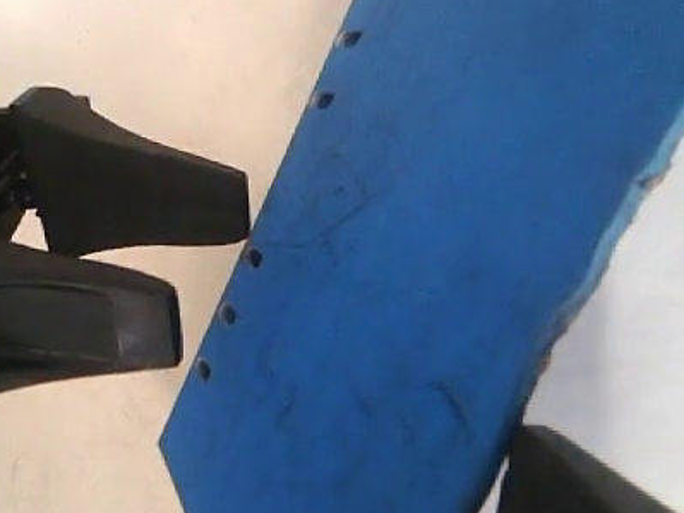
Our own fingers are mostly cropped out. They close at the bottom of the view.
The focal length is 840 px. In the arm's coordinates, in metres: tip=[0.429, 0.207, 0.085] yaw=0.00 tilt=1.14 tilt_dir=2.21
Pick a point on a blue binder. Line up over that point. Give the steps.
Blue binder: at (532, 42)
Spot straight below the gripper: (355, 511)
Gap right in the picture ≈ 0.044 m
Gap up in the picture ≈ 0.066 m
Picture right, in the arm's axes = (cos(yaw), sin(yaw)) = (cos(0.00), sin(0.00)) = (1.000, 0.000)
Picture up, in the arm's axes = (-sin(yaw), cos(yaw)) = (0.000, 1.000)
Move = gap right * picture right + gap up * picture up = 0.044 * (1.000, 0.000) + 0.066 * (0.000, 1.000) = (0.044, 0.066) m
New position = tip + move = (0.429, 0.207) + (0.044, 0.066) = (0.473, 0.273) m
Length of the move = sqrt(0.044^2 + 0.066^2) = 0.079 m
Lined up already (within 0.02 m)? 0.079 >= 0.02, so no
